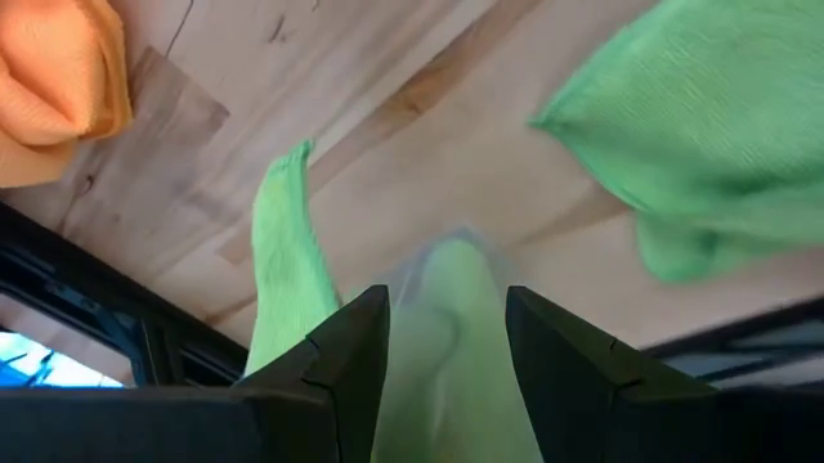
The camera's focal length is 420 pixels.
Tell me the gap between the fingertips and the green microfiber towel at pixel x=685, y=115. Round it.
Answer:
From the fingertips, the distance to the green microfiber towel at pixel x=685, y=115 comes to 11 cm.
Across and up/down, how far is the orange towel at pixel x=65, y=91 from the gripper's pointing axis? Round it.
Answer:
In the gripper frame, pointing the fingers straight at the orange towel at pixel x=65, y=91 calls for a shift of 16 cm to the left and 5 cm up.
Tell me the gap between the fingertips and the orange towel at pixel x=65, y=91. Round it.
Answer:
From the fingertips, the distance to the orange towel at pixel x=65, y=91 comes to 19 cm.
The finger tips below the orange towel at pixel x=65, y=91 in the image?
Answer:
Yes.
